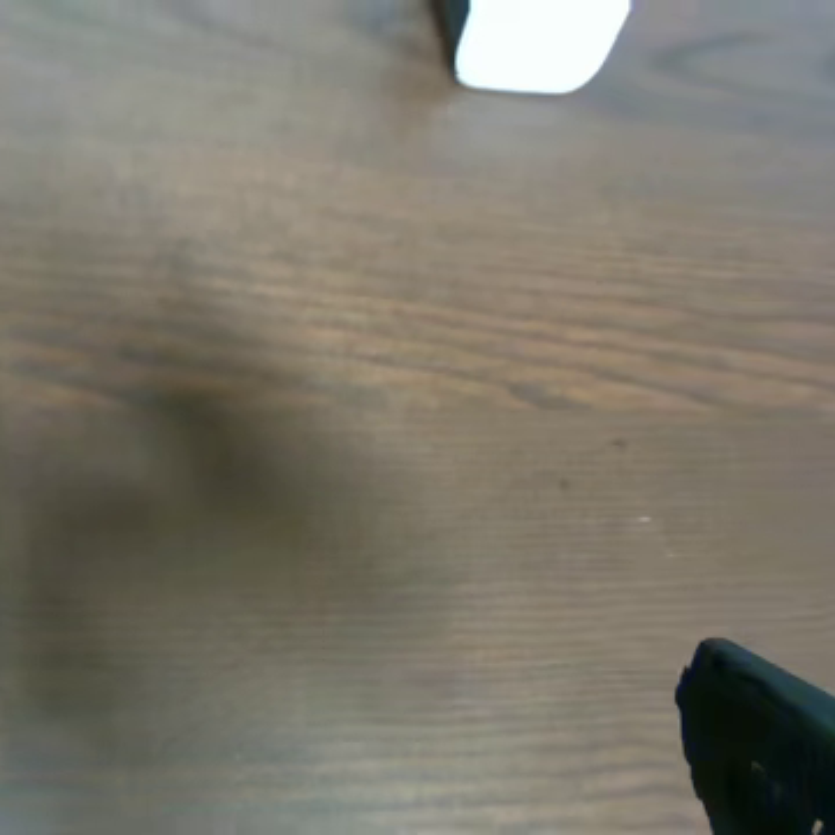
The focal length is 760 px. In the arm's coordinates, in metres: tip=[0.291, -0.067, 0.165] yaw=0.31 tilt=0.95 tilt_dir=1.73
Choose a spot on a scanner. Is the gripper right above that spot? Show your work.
Scanner: pixel (539, 35)
Spot straight below the gripper: (193, 761)
Offset right in the picture ≈ 0.147 m
Offset up in the picture ≈ 0.345 m
Picture right, in the arm's axes = (cos(yaw), sin(yaw)) = (cos(0.31), sin(0.31)) = (0.952, 0.305)
Picture up, in the arm's axes = (-sin(yaw), cos(yaw)) = (-0.305, 0.952)
Move = offset right × picture right + offset up × picture up = 0.147 × (0.952, 0.305) + 0.345 × (-0.305, 0.952) = (0.035, 0.373) m
New position = tip + move = (0.291, -0.067) + (0.035, 0.373) = (0.326, 0.306) m
Length of the move = √(0.035² + 0.373²) = 0.375 m
Lined up (within 0.02 m)? 0.375 ≥ 0.02, so no
